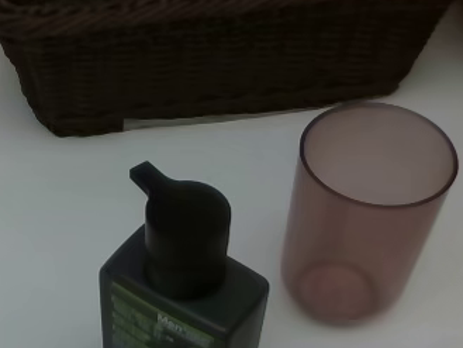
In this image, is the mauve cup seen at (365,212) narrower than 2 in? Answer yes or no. No
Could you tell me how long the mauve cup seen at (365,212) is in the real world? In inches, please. About 4.4 in, I think.
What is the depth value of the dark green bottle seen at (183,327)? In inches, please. About 12.9 in from the camera.
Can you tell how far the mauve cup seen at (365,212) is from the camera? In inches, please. Roughly 14.3 in.
